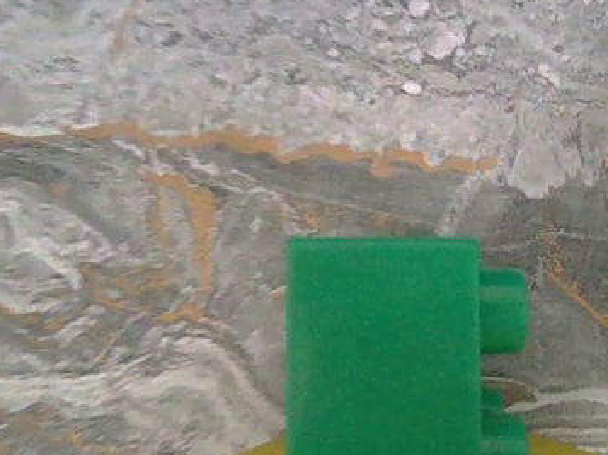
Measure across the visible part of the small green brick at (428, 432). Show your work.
Real span ≈ 2.5 cm
Opposite edges: (286, 432), (525, 432)
Span in the image = 525 − 286 = 239 px
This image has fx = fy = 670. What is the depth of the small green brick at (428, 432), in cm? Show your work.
Distance from the camera = focal length × real span ÷ span in the image = 670 × 2.5 ÷ 239 = 7.0 cm
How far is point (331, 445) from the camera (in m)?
0.07
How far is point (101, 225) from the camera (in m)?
0.11
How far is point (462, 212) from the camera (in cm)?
10.6
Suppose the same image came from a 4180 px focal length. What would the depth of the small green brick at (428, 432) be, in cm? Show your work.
Distance from the camera = focal length × real span ÷ span in the image = 4180 × 2.5 ÷ 239 = 43.7 cm
